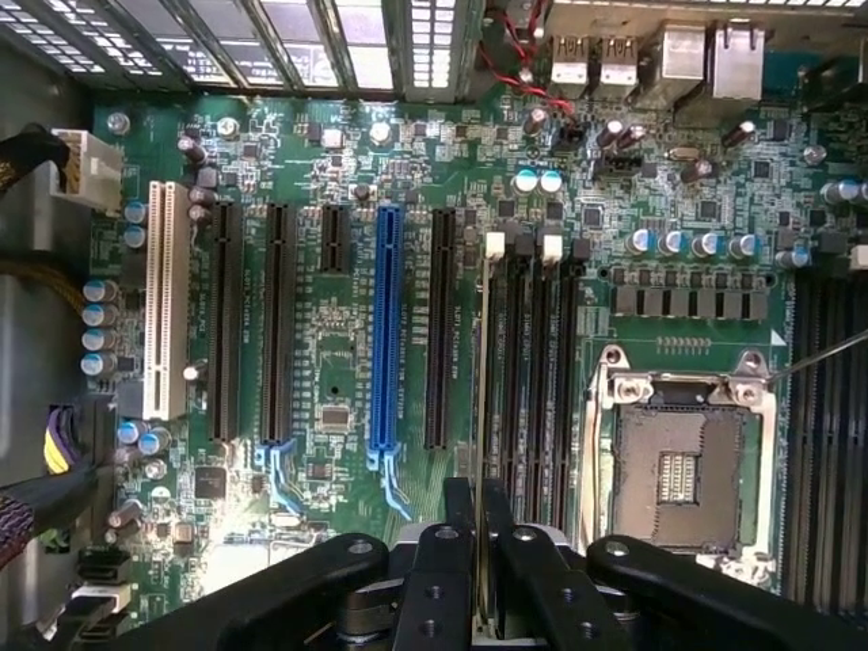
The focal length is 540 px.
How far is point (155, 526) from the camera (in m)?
0.21
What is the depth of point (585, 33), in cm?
18.6
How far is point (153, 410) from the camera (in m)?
0.19
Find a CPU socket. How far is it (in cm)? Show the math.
Position in the image: (678, 468)
Opposite edges: (581, 460), (773, 467)
Size in pixels = sqrt((773 - 581)**2 + (467 - 460)**2) = 192 px
Physical size ~ 7.8 cm
Depth = focal length * physical size / size in pixels = 540 * 7.8 / 192 = 21.9 cm
